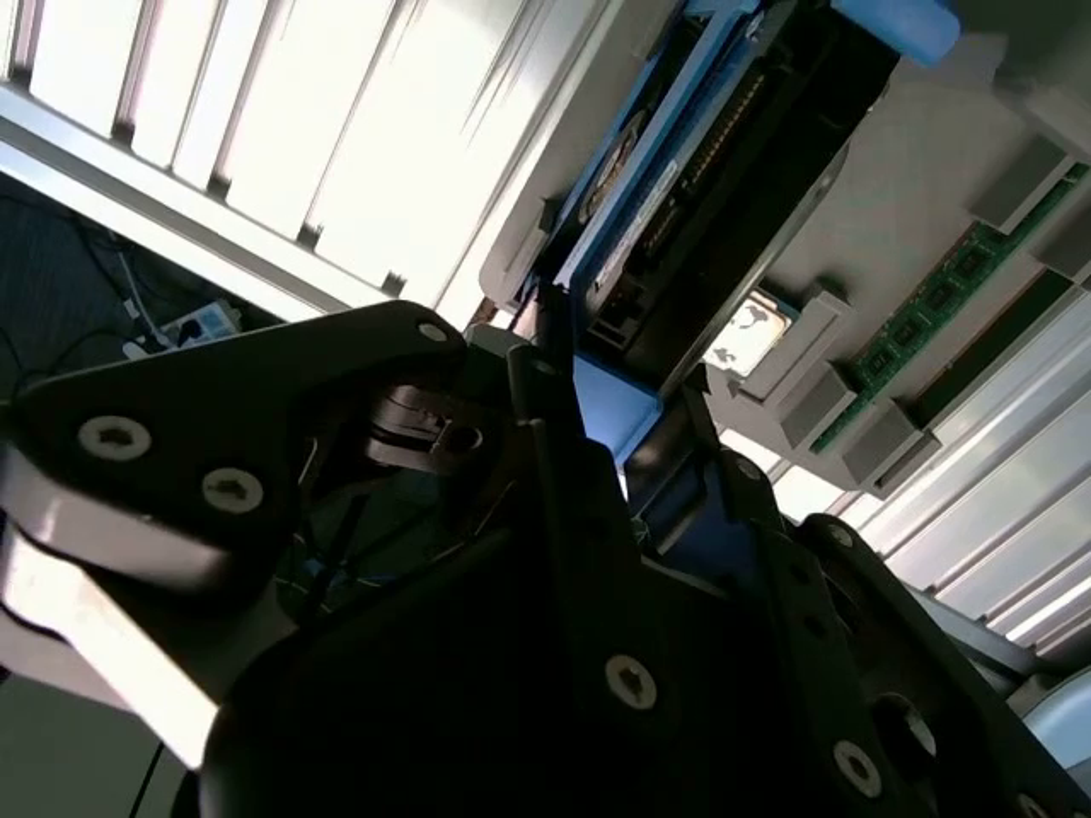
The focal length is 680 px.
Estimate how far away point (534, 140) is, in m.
0.256
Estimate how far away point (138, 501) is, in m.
0.062
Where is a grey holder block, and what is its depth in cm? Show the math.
Position in the image: (824, 396)
Edge pixels: (784, 435), (841, 379)
Span in the image = √((841 - 784)² + (435 - 379)²) = 80 px
Actual span ≈ 3.4 cm
Depth = focal length × actual span / span in the image = 680 × 3.4 / 80 = 28.9 cm
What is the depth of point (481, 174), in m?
0.263
